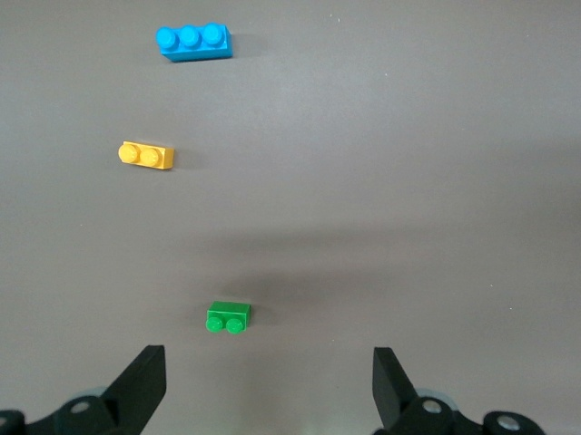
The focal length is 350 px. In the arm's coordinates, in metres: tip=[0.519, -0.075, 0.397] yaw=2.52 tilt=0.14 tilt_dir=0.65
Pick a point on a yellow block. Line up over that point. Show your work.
Yellow block: pixel (146, 157)
Spot straight below the gripper: (296, 205)
Offset right in the image ≈ -0.212 m
Offset up in the image ≈ 0.082 m
Image right, in the arm's axes = (cos(yaw), sin(yaw)) = (cos(2.52), sin(2.52)) = (-0.813, 0.582)
Image up, in the arm's axes = (-sin(yaw), cos(yaw)) = (-0.582, -0.813)
Move = offset right × image right + offset up × image up = -0.212 × (-0.813, 0.582) + 0.082 × (-0.582, -0.813) = (0.125, -0.190) m
Goal = tip + move = (0.519, -0.075) + (0.125, -0.190) = (0.644, -0.265) m
Length of the move = √(0.125² + (-0.190)²) = 0.227 m
Already lined up (within 0.02 m)? 0.227 ≥ 0.02, so no
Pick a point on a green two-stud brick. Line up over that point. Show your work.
Green two-stud brick: pixel (228, 317)
Spot straight below the gripper: (296, 205)
Offset right in the image ≈ -0.110 m
Offset up in the image ≈ -0.170 m
Image right, in the arm's axes = (cos(yaw), sin(yaw)) = (cos(2.52), sin(2.52)) = (-0.813, 0.582)
Image up, in the arm's axes = (-sin(yaw), cos(yaw)) = (-0.582, -0.813)
Move = offset right × image right + offset up × image up = -0.110 × (-0.813, 0.582) + (-0.170) × (-0.582, -0.813) = (0.188, 0.074) m
Goal = tip + move = (0.519, -0.075) + (0.188, 0.074) = (0.707, -0.001) m
Length of the move = √(0.188² + 0.074²) = 0.202 m
Already lined up (within 0.02 m)? 0.202 ≥ 0.02, so no
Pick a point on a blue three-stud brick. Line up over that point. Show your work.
Blue three-stud brick: pixel (192, 43)
Spot straight below the gripper: (296, 205)
Offset right in the image ≈ -0.134 m
Offset up in the image ≈ 0.232 m
Image right, in the arm's axes = (cos(yaw), sin(yaw)) = (cos(2.52), sin(2.52)) = (-0.813, 0.582)
Image up, in the arm's axes = (-sin(yaw), cos(yaw)) = (-0.582, -0.813)
Move = offset right × image right + offset up × image up = -0.134 × (-0.813, 0.582) + 0.232 × (-0.582, -0.813) = (-0.026, -0.267) m
Goal = tip + move = (0.519, -0.075) + (-0.026, -0.267) = (0.493, -0.342) m
Length of the move = √((-0.026)² + (-0.267)²) = 0.268 m
Already lined up (within 0.02 m)? 0.268 ≥ 0.02, so no
